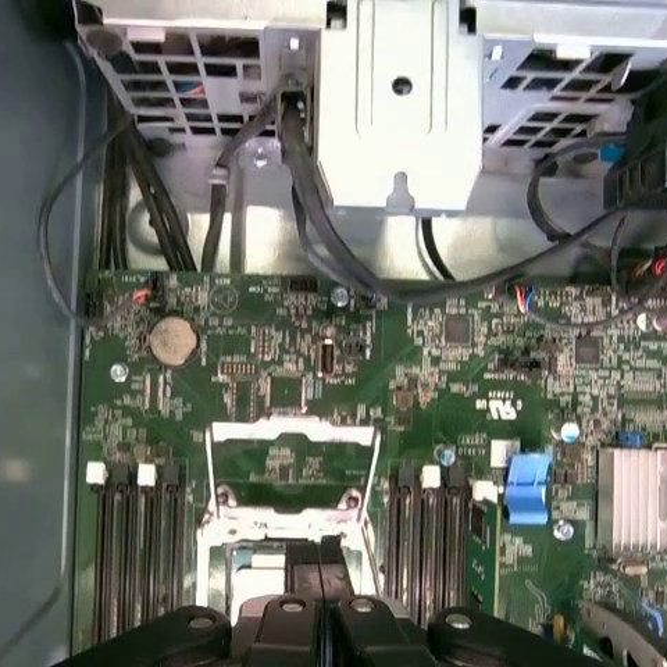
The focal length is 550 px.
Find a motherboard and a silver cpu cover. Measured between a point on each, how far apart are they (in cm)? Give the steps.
Motherboard: pixel (516, 468), depth ≈ 23.2 cm
Silver cpu cover: pixel (655, 492), depth ≈ 22.9 cm
Difference across the image ≈ 5.9 cm
Depth difference = 23.2 - 22.9 = 0.3 cm
Total distance = √(difference across the image² + depth difference²) = √(5.9² + 0.3²) = 5.9 cm
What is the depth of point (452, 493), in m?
0.227
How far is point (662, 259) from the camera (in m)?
0.234
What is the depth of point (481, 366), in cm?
24.0
